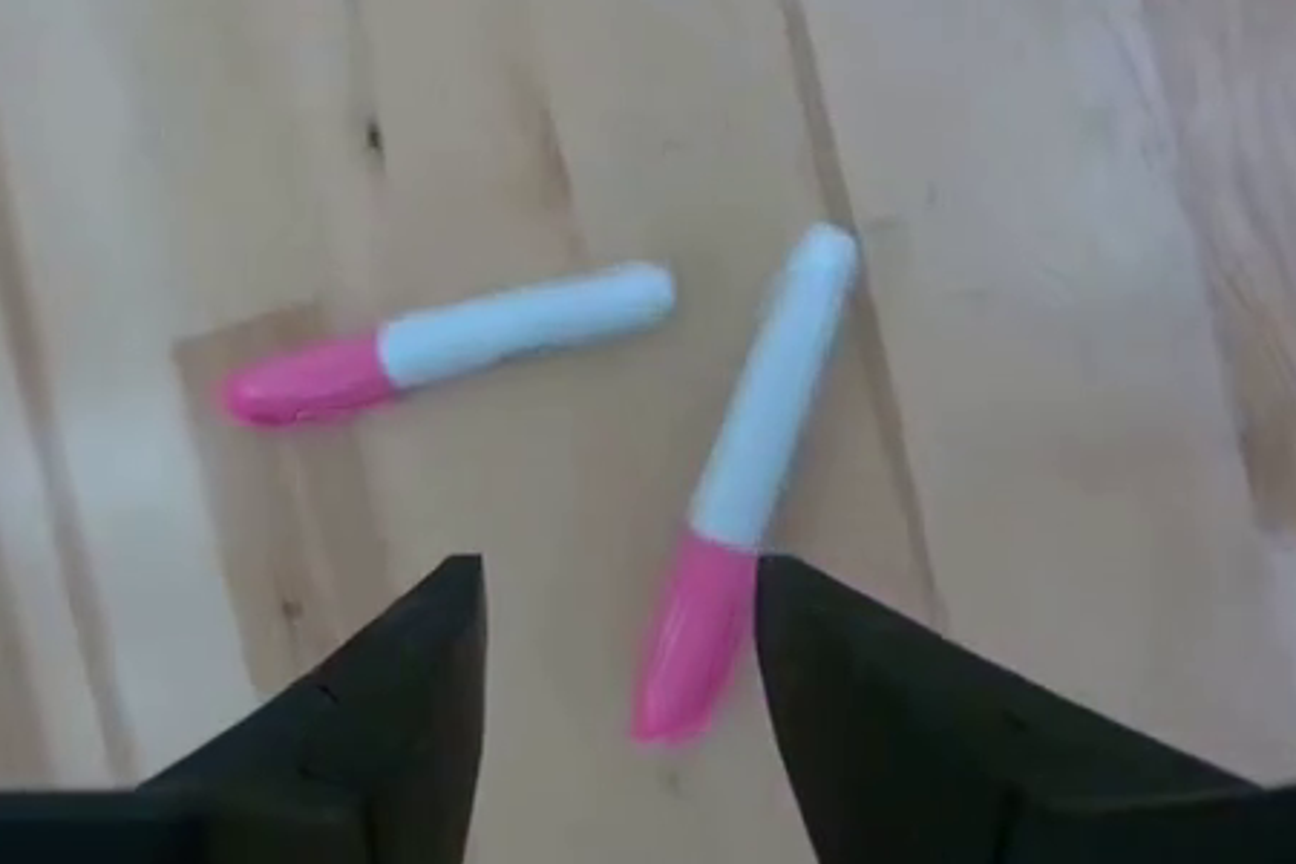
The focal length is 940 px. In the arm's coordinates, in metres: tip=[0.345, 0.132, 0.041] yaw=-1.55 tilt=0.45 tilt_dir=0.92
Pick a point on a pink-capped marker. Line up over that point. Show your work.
Pink-capped marker: at (704, 623)
Spot straight below the gripper: (693, 520)
Error right in the image: about 0.002 m
Error up in the image: about -0.016 m
Image right, in the arm's axes = (cos(yaw), sin(yaw)) = (cos(-1.55), sin(-1.55)) = (0.021, -1.000)
Image up, in the arm's axes = (-sin(yaw), cos(yaw)) = (1.000, 0.021)
Move = error right * image right + error up * image up = 0.002 * (0.021, -1.000) + (-0.016) * (1.000, 0.021) = (-0.016, -0.002) m
New position = tip + move = (0.345, 0.132) + (-0.016, -0.002) = (0.329, 0.130) m
Distance to move = sqrt((-0.016)^2 + (-0.002)^2) = 0.016 m
Lined up to begin with (within 0.02 m)? 0.016 < 0.02, so yes
